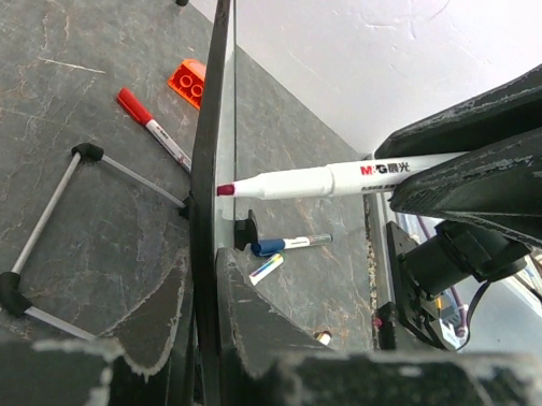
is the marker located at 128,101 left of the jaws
Yes
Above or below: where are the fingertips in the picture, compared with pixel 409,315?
Above.
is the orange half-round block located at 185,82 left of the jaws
Yes
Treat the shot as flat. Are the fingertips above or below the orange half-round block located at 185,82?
Below.
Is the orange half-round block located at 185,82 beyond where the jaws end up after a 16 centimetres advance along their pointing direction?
Yes
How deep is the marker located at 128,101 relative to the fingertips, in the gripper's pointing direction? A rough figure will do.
Approx. 11 inches.
